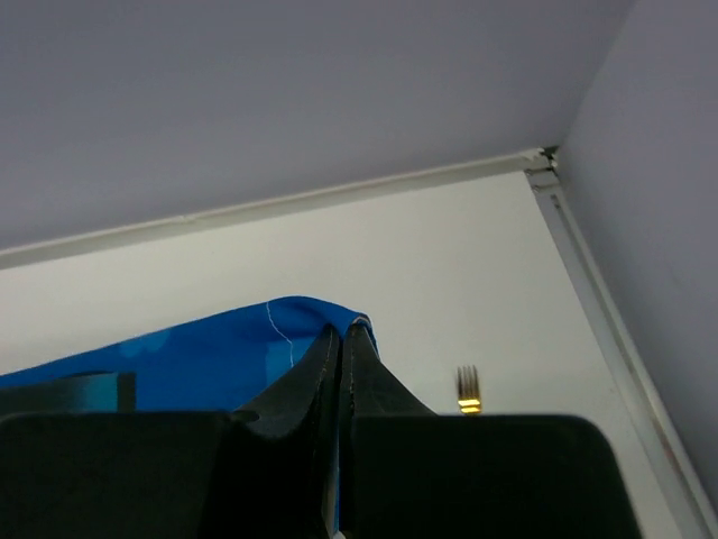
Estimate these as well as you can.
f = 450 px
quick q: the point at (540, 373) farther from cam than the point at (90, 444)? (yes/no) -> Yes
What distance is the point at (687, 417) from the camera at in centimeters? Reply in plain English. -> It's about 46.8cm away.
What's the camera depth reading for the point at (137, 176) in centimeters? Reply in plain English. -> Close to 54.2cm.
